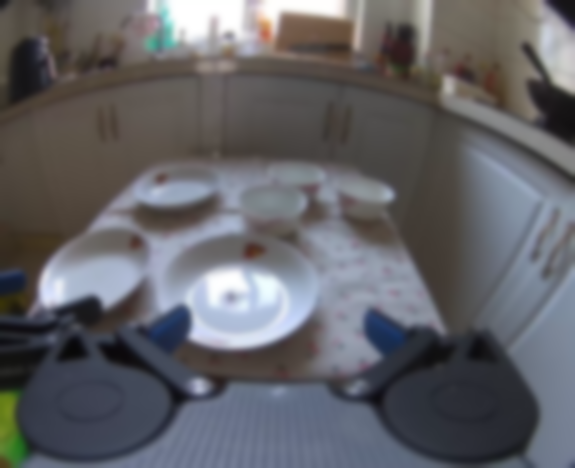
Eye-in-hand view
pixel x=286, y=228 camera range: 40 centimeters
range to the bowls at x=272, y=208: 46 centimeters
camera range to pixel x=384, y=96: 77 centimeters
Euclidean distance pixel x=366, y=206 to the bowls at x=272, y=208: 16 centimeters
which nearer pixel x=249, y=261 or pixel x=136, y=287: Pixel x=136, y=287
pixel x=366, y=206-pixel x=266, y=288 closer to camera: Pixel x=266, y=288
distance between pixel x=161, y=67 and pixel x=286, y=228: 72 centimeters
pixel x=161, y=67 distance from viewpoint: 66 centimeters
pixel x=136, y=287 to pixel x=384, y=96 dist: 92 centimeters
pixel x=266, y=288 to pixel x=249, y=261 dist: 5 centimeters
